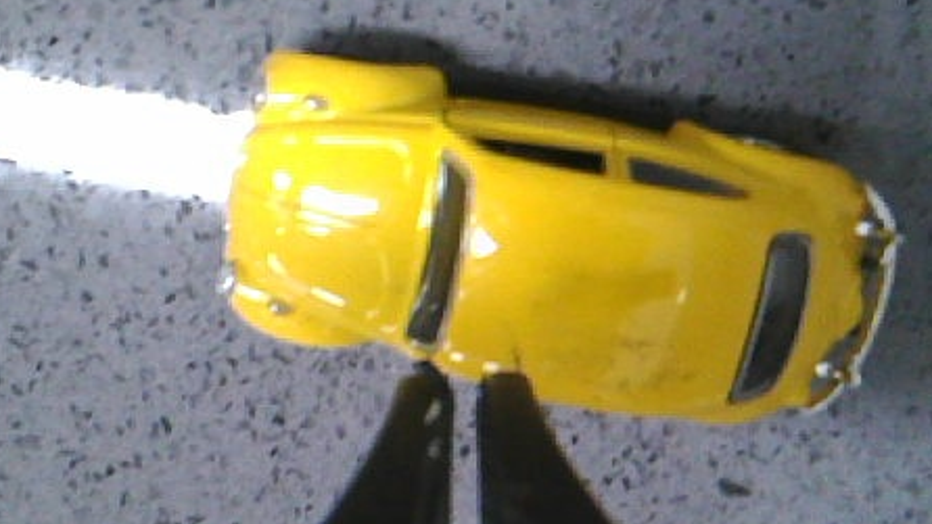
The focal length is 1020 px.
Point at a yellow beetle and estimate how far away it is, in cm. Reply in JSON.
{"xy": [696, 272], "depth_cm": 14.7}
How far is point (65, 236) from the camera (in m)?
0.189
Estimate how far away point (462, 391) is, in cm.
19.0
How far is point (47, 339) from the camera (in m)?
0.193
